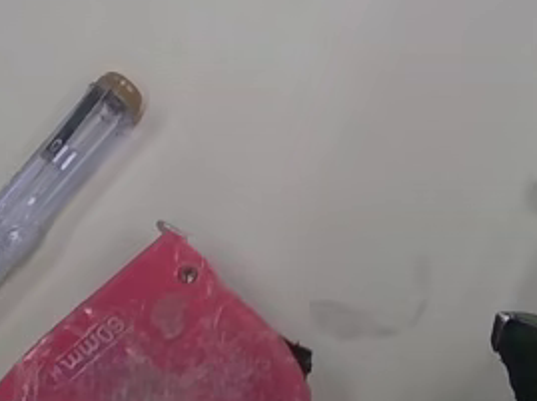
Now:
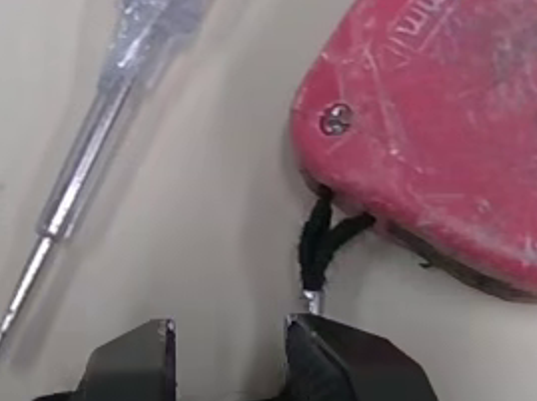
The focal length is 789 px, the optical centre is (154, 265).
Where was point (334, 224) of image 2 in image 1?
out of view
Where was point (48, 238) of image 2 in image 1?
out of view
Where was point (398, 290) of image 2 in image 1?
out of view
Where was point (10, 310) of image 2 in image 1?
out of view
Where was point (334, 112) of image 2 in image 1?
out of view
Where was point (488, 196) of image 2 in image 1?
out of view
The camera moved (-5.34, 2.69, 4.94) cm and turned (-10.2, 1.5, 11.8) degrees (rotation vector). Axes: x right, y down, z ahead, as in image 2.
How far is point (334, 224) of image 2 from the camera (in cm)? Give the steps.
In image 1: out of view, so can't triangulate
Depth by eye ≈ 11.2 cm
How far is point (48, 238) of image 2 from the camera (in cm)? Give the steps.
In image 1: out of view, so can't triangulate
Depth by eye ≈ 12.2 cm
